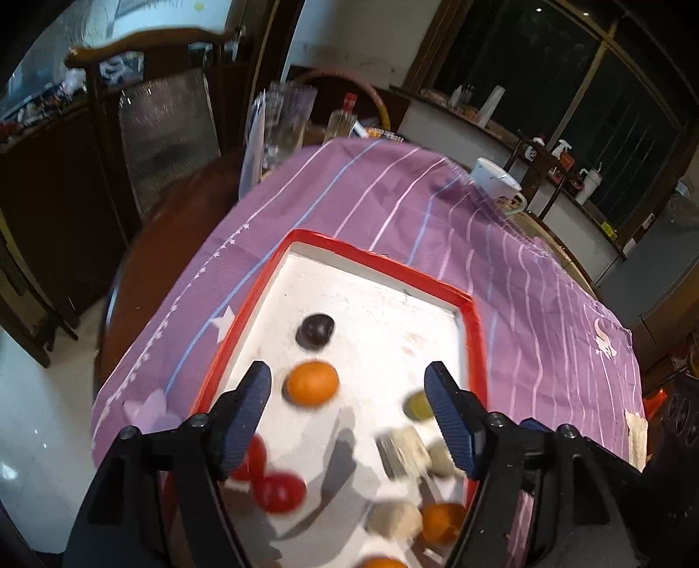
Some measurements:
### What's the distance to the spot at pixel (348, 122) from the camera position?
[1] 156 cm [2] 88 cm [3] 50 cm [4] 28 cm
[3] 50 cm

### depth of the spot at pixel (368, 315)
[1] 24 cm [2] 12 cm
[1] 24 cm

### Could you work out the distance between the spot at pixel (406, 154) and the spot at pixel (348, 122)?
[1] 8 cm [2] 22 cm [3] 5 cm [4] 13 cm
[2] 22 cm

### Estimate depth: the spot at pixel (219, 308).
[1] 21 cm [2] 12 cm
[1] 21 cm

### What's the z-distance of the spot at pixel (464, 428) from the camera?
[1] 7 cm [2] 15 cm
[1] 7 cm

